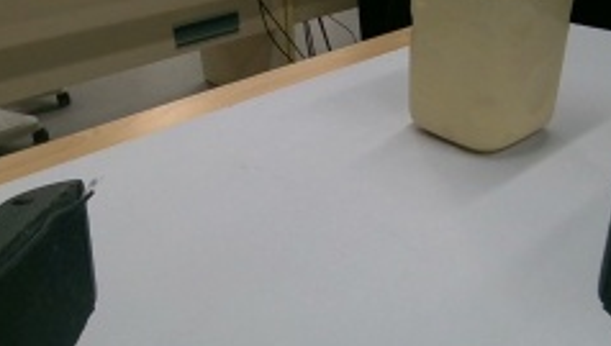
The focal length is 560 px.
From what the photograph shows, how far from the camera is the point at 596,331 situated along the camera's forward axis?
23.9 centimetres

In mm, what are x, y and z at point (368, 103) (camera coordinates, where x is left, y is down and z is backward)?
(-52, -58, -465)

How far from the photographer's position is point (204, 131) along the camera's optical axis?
1.424 ft

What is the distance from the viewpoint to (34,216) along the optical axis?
0.079m

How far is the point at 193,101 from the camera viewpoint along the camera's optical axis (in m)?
0.547

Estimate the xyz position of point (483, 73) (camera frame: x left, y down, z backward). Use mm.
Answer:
(-109, -62, -345)

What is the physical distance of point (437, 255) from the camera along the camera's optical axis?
0.289 m

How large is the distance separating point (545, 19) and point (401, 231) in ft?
0.522

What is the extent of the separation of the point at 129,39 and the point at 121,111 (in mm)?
625

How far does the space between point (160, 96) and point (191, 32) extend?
0.643m

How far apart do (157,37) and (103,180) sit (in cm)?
123.1

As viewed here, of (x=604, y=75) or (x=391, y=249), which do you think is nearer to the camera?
(x=391, y=249)

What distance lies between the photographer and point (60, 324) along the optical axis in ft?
0.268

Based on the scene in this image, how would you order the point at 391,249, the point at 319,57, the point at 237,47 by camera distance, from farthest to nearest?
the point at 237,47, the point at 319,57, the point at 391,249

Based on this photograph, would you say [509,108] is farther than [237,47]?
No

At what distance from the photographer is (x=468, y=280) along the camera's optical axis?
10.69 inches

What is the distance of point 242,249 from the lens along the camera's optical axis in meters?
0.302

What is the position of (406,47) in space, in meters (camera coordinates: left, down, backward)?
(-0.106, -0.133, -0.589)

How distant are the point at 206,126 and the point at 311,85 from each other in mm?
114

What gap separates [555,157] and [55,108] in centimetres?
207.1

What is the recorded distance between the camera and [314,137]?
16.42 inches

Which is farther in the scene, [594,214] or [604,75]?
[604,75]

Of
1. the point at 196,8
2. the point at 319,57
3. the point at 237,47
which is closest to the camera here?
the point at 319,57
